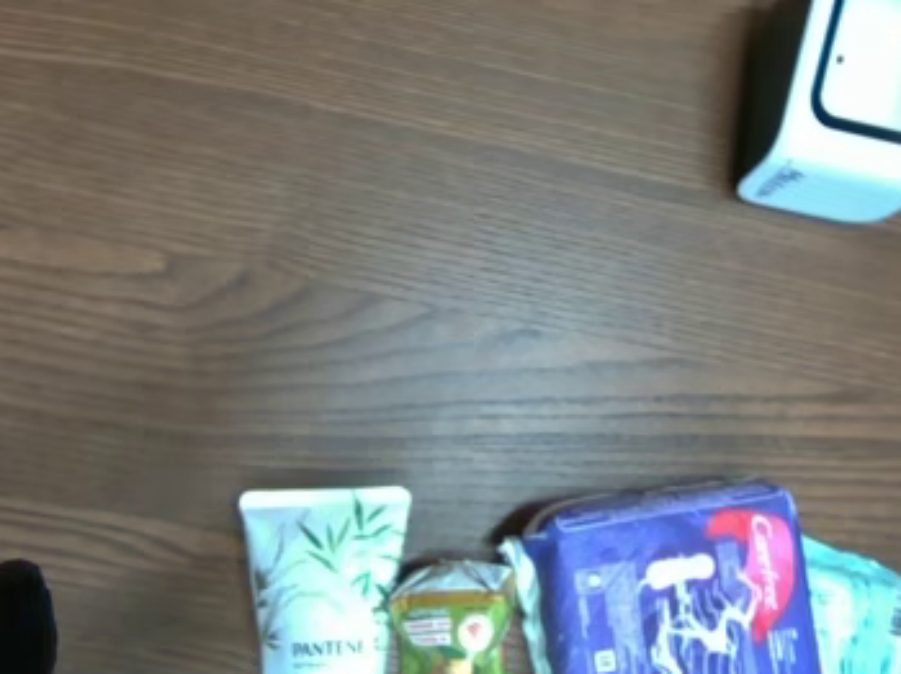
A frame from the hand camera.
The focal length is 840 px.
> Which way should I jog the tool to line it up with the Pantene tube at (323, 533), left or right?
left
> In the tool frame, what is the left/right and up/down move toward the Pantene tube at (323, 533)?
0.070 m to the left, then 0.183 m down
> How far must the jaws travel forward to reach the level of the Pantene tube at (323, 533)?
0.225 m
